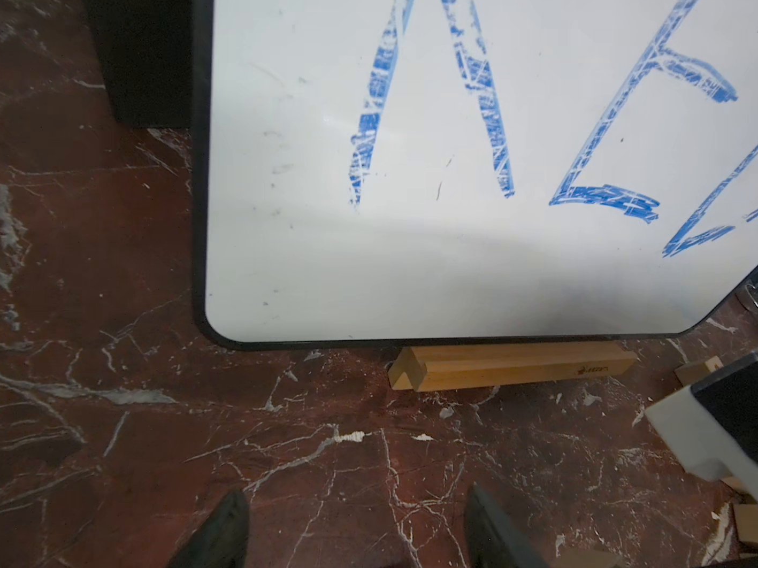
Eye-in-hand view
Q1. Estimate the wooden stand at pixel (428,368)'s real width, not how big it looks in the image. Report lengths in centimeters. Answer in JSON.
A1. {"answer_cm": 2.4}

